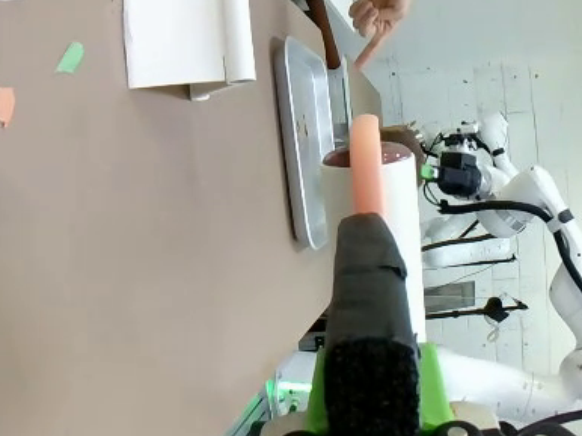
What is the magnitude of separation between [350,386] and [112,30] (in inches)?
16.01

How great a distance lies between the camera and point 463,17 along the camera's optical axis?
152.37 inches

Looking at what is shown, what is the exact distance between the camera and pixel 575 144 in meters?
3.609

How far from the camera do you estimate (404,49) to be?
13.416 feet

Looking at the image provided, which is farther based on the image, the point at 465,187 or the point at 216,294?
the point at 465,187

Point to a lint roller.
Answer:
(382, 172)

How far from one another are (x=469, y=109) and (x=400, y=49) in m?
0.733

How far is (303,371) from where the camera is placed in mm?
1130

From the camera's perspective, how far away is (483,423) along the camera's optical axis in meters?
0.107

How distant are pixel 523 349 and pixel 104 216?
151.10 inches

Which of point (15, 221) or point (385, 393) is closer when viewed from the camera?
point (385, 393)

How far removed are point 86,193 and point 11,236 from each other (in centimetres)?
8.6

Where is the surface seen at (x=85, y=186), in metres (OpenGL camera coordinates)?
(-0.152, 0.024, -0.384)

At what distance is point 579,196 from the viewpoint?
3.623 m

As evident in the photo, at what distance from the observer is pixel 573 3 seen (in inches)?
138.37

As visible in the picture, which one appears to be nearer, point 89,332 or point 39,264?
point 39,264

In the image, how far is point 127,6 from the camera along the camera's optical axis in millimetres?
439

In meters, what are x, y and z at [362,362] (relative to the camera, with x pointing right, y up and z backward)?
(0.013, -0.028, -0.101)
